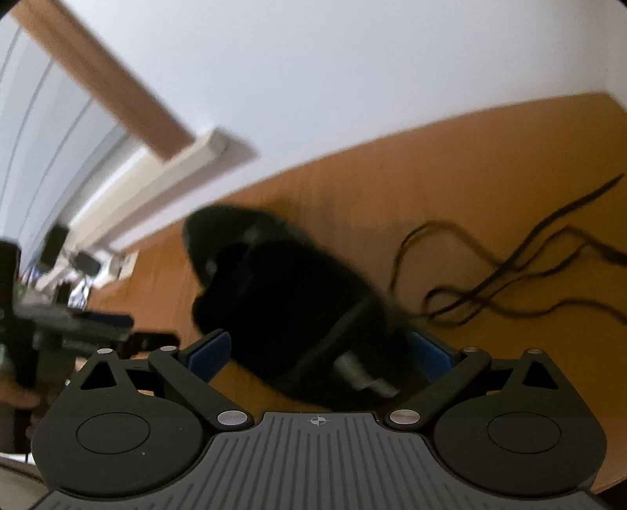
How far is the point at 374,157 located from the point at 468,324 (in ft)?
0.75

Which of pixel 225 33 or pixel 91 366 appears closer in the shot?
pixel 91 366

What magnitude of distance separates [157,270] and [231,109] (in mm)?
305

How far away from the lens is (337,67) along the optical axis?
0.907 feet

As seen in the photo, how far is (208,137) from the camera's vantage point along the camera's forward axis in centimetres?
33.2

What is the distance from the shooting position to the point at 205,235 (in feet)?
0.98

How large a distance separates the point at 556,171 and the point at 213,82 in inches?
15.57

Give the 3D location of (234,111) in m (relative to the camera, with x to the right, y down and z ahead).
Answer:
(-0.108, -0.195, 0.325)

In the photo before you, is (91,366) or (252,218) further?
(252,218)

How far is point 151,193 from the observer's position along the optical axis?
392 millimetres

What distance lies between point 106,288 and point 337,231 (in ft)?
1.94

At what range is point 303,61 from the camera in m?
0.27

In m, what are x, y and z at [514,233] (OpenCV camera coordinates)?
(0.172, -0.029, 0.219)

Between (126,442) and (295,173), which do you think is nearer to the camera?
(126,442)

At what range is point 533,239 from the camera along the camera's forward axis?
0.21m

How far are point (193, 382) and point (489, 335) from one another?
20.9 centimetres

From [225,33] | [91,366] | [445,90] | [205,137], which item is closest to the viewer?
[91,366]

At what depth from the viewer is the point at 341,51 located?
0.851 feet

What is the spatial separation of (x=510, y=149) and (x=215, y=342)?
0.33 m

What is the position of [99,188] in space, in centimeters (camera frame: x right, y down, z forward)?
(-51.6, -18.1, 52.9)

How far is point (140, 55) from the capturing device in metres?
0.23

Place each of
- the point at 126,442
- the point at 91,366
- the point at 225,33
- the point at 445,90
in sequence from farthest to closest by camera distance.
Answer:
the point at 445,90, the point at 225,33, the point at 91,366, the point at 126,442

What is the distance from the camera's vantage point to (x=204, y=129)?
344 millimetres
